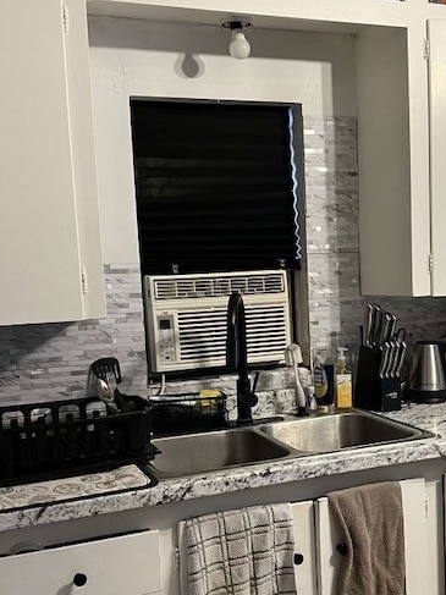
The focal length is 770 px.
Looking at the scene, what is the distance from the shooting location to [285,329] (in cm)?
271

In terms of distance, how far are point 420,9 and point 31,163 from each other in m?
1.33

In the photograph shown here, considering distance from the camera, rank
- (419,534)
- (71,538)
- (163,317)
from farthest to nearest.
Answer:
(163,317)
(419,534)
(71,538)

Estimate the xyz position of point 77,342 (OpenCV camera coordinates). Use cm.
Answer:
(-45, 14, 240)

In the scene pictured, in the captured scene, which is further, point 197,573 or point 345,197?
point 345,197

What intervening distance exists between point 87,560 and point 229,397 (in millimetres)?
866

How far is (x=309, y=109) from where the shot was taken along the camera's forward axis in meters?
2.70

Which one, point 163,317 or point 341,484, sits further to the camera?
point 163,317

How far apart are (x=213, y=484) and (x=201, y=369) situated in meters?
0.75

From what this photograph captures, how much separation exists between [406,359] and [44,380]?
126 cm

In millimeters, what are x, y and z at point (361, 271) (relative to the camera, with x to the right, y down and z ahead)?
(500, -92, 2761)

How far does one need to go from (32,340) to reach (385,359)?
1131mm

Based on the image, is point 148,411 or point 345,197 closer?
point 148,411

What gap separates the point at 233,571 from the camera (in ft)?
6.22

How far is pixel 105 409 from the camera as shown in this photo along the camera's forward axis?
214cm

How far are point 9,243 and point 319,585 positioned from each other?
120cm

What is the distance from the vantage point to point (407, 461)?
80.8 inches

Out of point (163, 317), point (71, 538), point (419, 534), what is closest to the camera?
point (71, 538)

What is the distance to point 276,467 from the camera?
6.33 feet

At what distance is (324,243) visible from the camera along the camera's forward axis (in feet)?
8.93

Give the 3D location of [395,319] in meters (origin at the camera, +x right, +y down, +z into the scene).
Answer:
(0.60, 0.08, 2.66)

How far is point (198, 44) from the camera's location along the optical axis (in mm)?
2539

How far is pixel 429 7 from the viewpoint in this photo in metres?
2.47
